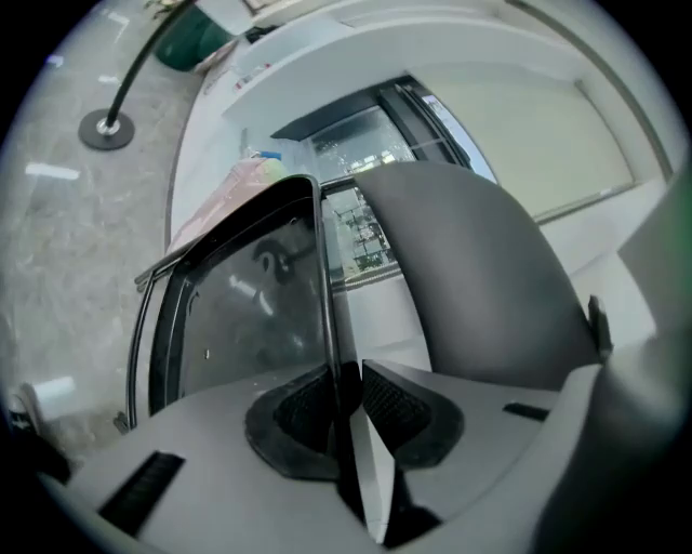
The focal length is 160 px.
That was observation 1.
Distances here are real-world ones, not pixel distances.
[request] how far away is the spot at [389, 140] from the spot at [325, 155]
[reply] 302 mm
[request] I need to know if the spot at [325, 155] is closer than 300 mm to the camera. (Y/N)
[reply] N
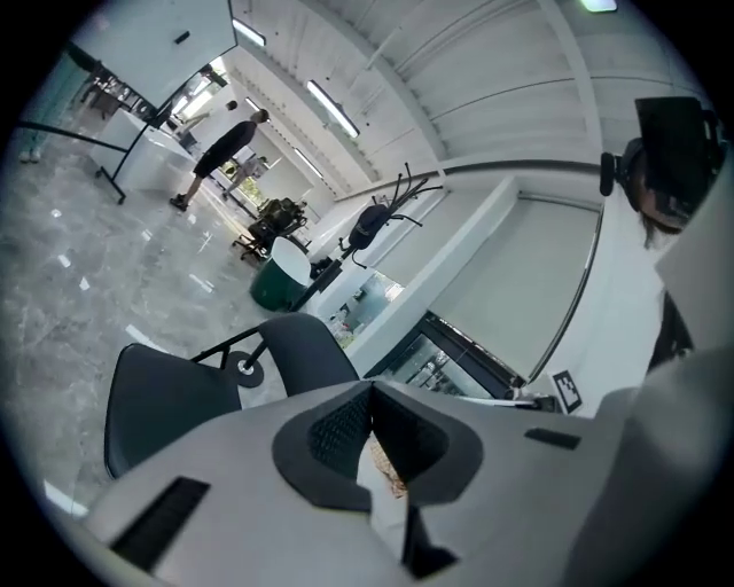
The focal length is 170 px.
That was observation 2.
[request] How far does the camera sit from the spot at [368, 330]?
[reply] 1098 mm
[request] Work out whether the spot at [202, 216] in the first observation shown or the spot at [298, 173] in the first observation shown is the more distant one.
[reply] the spot at [298, 173] in the first observation shown
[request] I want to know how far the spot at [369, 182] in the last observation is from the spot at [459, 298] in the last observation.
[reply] 3559 mm
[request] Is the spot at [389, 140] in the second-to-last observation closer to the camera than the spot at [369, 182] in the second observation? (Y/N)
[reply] Y
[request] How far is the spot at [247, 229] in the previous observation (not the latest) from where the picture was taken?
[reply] 176 mm
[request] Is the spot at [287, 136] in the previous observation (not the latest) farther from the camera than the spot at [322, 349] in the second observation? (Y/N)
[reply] Y
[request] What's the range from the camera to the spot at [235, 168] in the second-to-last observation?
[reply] 311 mm
